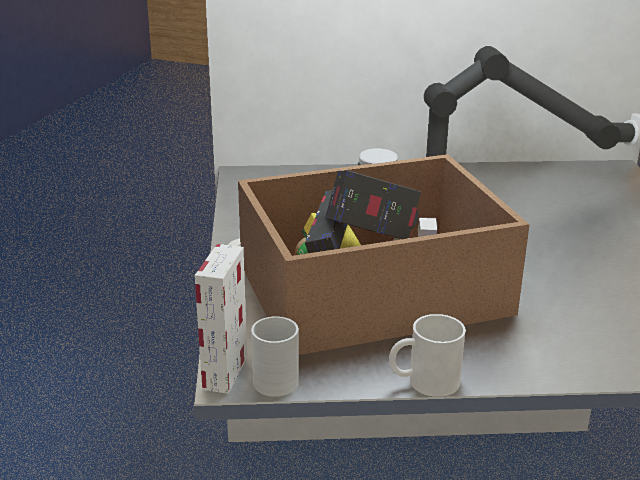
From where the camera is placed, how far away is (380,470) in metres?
2.333

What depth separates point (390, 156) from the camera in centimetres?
174.0

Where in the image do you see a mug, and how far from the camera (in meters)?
(433, 357), 1.280 meters

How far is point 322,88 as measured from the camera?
1.977m

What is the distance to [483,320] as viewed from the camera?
1487 mm

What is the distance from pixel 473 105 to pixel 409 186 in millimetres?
439

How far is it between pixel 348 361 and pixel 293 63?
2.638 feet

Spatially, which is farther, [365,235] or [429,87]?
[429,87]

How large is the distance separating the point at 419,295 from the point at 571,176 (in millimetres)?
752

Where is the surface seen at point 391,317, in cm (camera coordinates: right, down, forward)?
(11.3, 12.2, 142.3)

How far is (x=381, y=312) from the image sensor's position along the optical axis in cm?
141.2

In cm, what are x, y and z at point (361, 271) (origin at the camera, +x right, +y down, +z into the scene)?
(6.3, 4.8, 136.5)

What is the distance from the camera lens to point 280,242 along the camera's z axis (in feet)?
4.480

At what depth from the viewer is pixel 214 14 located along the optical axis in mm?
1888

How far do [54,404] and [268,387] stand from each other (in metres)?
1.453

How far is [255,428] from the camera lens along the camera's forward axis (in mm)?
2408

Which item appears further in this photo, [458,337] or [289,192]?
[289,192]

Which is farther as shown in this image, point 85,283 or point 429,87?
point 85,283
